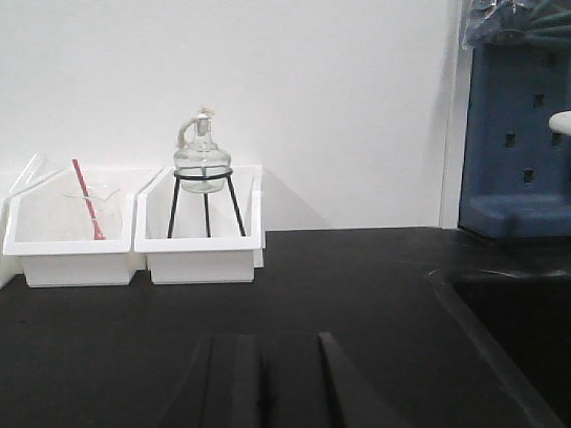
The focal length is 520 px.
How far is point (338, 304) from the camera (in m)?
0.585
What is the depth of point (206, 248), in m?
0.612
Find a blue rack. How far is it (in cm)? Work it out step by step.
Pixel: (532, 178)
Opposite edges: (530, 47), (530, 236)
Span in pixels = 236 − 47 = 189 px
Actual span ≈ 26.7 cm
Depth = focal length × actual span / span in pixels = 520 × 26.7 / 189 = 73.5 cm
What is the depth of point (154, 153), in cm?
81.4
